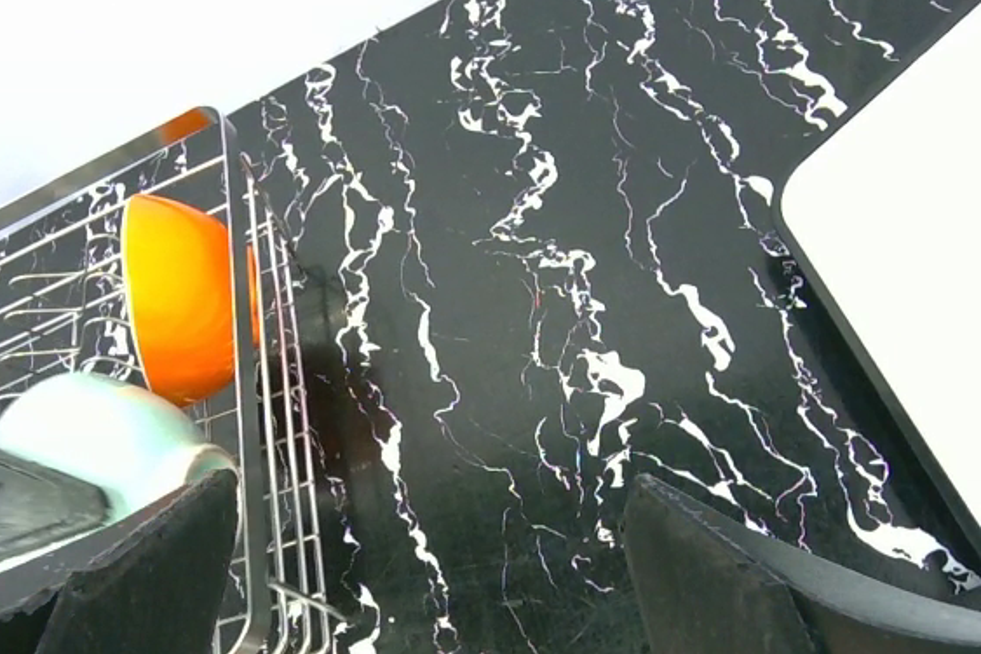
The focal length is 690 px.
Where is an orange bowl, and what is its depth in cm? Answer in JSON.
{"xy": [173, 246], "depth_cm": 32.4}
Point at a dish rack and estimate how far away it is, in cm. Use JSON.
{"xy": [11, 304], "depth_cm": 57.3}
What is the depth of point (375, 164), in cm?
47.4
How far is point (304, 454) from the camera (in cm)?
39.6
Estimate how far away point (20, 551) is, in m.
0.229
